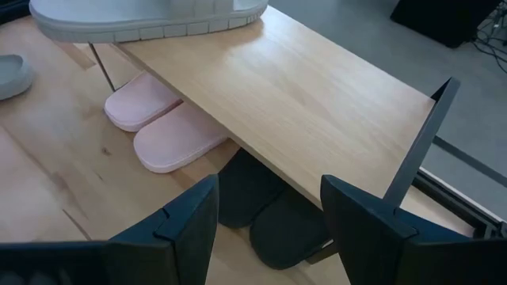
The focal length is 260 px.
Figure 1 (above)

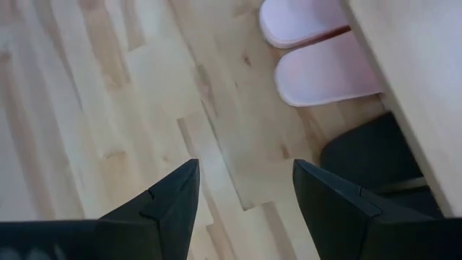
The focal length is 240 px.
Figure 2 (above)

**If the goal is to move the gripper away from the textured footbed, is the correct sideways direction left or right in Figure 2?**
left

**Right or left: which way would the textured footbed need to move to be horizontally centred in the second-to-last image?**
right

